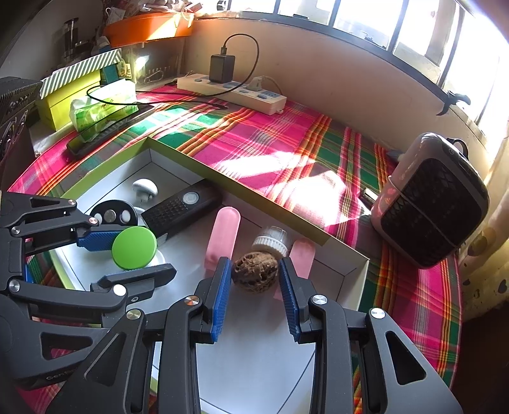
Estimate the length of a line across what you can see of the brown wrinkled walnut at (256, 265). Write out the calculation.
Actual size ≈ 2.6 cm
Endpoints: (251, 291), (259, 251)
Size in pixels = √((259 - 251)² + (291 - 251)²) = 41 px
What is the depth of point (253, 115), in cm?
31.1
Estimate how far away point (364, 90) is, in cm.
31.4
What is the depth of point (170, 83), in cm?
39.6
